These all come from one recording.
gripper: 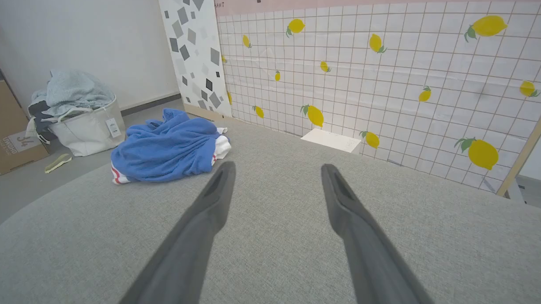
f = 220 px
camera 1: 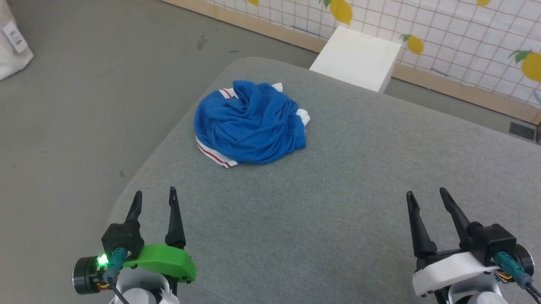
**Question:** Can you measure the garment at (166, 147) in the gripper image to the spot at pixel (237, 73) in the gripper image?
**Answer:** That's roughly 0.866 metres.

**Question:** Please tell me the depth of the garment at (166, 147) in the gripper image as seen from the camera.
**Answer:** It's about 0.331 metres away.

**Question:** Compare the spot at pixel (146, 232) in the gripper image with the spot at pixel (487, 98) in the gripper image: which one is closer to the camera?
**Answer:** The spot at pixel (146, 232) in the gripper image.

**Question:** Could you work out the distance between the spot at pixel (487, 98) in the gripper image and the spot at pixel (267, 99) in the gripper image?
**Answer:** The distance is about 0.784 metres.

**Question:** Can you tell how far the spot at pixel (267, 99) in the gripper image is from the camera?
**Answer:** Roughly 1.053 metres from the viewpoint.

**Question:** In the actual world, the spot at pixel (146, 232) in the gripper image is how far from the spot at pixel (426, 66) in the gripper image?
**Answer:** 0.775 metres or so.

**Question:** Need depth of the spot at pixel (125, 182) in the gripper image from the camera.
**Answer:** Its depth is about 0.349 metres.

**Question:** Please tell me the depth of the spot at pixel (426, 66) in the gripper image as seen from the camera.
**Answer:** Somewhere near 0.614 metres.

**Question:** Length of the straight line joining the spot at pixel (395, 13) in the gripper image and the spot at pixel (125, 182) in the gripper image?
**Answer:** approx 0.784 metres

